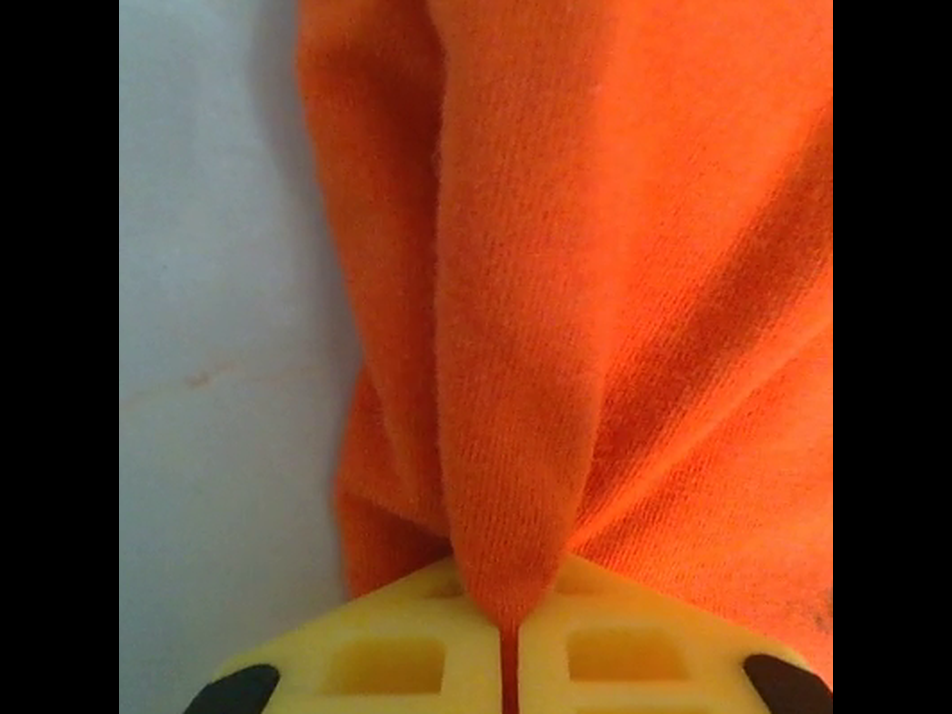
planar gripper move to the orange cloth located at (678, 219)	right: 2.1 cm and up: 4.5 cm
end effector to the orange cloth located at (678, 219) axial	1.7 cm
